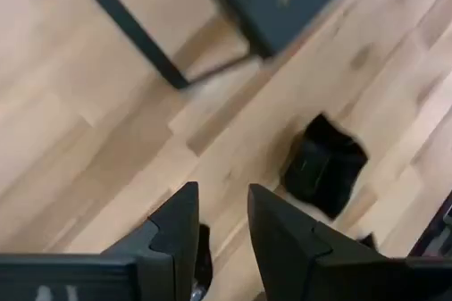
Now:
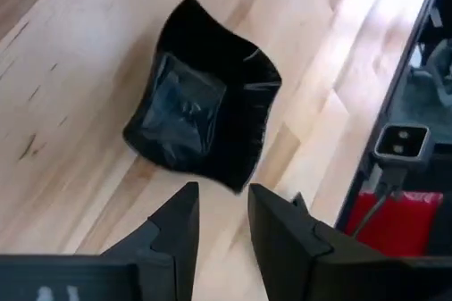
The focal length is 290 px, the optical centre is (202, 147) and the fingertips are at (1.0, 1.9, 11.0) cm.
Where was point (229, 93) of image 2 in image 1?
[332, 159]
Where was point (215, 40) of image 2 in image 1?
[331, 134]
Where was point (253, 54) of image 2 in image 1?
[349, 144]
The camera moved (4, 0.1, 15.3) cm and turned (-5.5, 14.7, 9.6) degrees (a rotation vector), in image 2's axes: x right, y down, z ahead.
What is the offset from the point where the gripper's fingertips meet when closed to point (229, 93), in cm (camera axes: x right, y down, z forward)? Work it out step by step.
Match in image 1: (332, 159)
Lens distortion: small
Corrected for the turn = (332, 159) rotated by (5.5, -14.7, -9.6) degrees = (249, 117)
Parallax in y = 117 - 93 = 24 px
Pixels from centre = 117 - 147 = -30 px
Depth = (focal length * move down - pixels from centre * move ahead) / parallax = (290 * 0.1 - (-30) * 15.3) / 24 = (29 - (-459)) / 24 = 488 / 24 = 20.3 cm
Right of the camera = (x - centre x) * depth / focal length = (229 - 202) * 20.3 / 290 = 1.9 cm
Down from the camera = (y - centre y) * depth / focal length = (93 - 147) * 20.3 / 290 = -3.8 cm
Offset = (right, down, depth) - fingertips = (1.9, -3.8, 20.3) - (1.0, 1.9, 11.0) = (0.9, -5.7, 9.3) cm
Is that point where the fingertips would close? no
